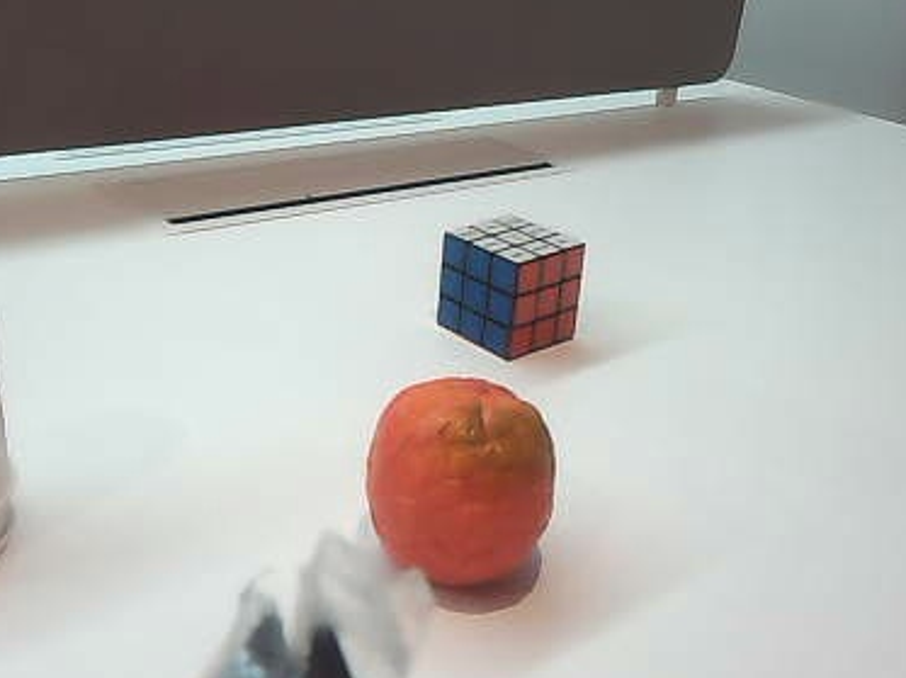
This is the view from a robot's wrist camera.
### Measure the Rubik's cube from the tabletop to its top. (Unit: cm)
5.7 centimetres.

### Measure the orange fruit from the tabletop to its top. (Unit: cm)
6.9 centimetres.

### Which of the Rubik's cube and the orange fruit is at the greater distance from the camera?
The Rubik's cube.

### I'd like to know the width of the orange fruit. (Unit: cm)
6.7 centimetres.

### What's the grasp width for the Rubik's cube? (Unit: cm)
7.6 centimetres.

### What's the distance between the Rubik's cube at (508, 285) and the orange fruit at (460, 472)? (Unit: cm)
20.7 centimetres.

